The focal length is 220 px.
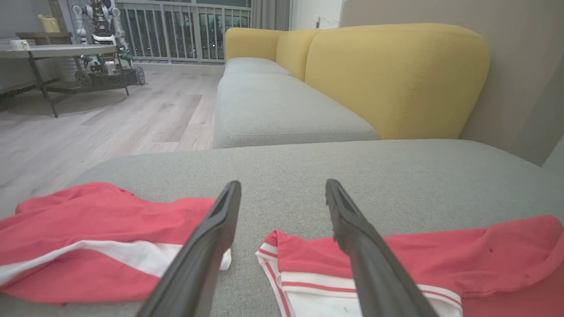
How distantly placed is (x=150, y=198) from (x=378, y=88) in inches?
31.58

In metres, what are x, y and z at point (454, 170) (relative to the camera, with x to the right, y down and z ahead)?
(0.346, 0.037, 0.420)

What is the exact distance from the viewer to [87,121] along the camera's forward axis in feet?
4.99

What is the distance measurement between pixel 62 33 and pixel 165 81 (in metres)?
1.11

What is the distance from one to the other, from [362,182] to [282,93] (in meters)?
0.70

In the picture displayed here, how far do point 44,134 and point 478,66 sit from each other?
2.22 meters

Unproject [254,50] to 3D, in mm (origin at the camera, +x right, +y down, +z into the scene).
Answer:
(-327, -1273, 2714)

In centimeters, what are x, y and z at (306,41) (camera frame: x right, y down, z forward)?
(19.7, -84.2, 163.4)

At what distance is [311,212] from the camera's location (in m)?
0.29

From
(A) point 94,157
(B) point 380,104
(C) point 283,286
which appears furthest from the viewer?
(A) point 94,157

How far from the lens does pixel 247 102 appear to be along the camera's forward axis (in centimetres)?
83.4

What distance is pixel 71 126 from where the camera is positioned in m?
1.43

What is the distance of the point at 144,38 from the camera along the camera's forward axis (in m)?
3.42

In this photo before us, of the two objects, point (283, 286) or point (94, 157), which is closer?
point (283, 286)

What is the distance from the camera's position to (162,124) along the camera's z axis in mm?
1556

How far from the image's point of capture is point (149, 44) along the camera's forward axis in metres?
3.48

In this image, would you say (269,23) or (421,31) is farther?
(269,23)

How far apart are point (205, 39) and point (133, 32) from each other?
1.11m

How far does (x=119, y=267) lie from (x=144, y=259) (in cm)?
2.4

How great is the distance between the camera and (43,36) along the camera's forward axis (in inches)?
77.05

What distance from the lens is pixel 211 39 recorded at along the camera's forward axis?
11.821 feet

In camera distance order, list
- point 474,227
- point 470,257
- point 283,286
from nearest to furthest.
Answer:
point 283,286
point 470,257
point 474,227

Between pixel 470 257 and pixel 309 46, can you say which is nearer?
pixel 470 257
